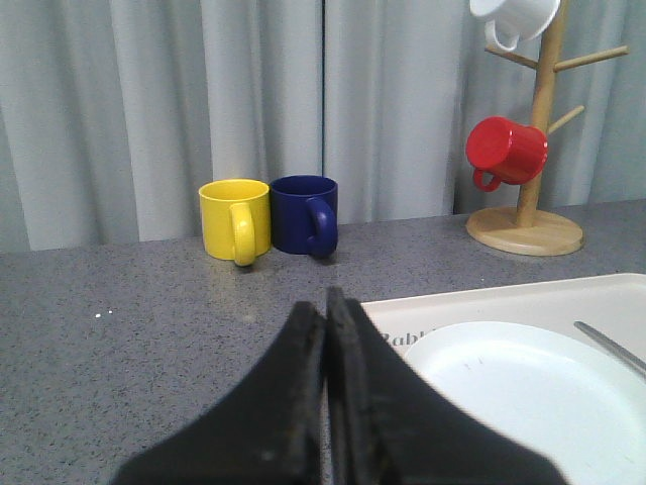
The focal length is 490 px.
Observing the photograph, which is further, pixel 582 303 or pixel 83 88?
pixel 83 88

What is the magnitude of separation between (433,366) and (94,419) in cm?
26.8

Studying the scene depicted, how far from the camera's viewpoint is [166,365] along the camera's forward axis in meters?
0.431

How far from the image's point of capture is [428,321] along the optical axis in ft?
1.599

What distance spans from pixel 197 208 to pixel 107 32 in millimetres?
249

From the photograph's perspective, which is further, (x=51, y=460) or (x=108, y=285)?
(x=108, y=285)

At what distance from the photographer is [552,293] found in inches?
20.81

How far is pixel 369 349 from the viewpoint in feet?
0.304

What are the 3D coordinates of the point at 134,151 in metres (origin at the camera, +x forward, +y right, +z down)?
(0.637, -0.242, -0.088)

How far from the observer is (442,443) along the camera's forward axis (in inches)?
2.50

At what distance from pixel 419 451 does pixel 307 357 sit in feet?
0.106

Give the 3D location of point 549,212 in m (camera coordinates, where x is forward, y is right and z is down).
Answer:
(0.733, 0.332, -0.011)

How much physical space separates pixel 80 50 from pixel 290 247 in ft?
1.175

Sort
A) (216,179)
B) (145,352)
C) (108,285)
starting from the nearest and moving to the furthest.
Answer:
1. (145,352)
2. (108,285)
3. (216,179)

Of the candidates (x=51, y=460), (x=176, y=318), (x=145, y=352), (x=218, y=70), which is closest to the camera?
(x=51, y=460)

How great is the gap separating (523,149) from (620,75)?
310mm

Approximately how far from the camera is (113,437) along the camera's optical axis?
35.7cm

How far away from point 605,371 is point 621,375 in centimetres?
1.2

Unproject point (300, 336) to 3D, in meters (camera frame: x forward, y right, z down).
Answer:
(0.099, -0.005, 0.023)

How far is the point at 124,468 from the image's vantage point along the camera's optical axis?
0.188 ft

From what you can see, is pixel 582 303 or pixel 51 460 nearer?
pixel 51 460

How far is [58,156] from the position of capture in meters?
0.633

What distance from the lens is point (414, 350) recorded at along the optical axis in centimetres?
41.7
